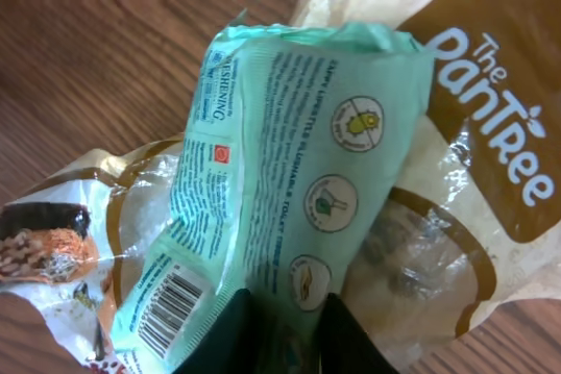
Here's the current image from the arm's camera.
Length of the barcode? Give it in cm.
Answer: 2.7 cm.
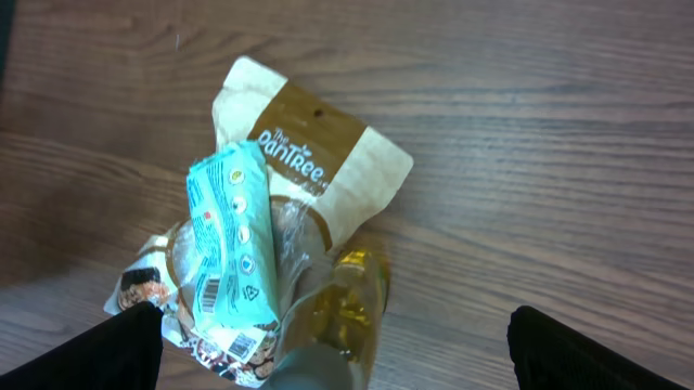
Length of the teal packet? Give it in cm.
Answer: 12.2 cm.
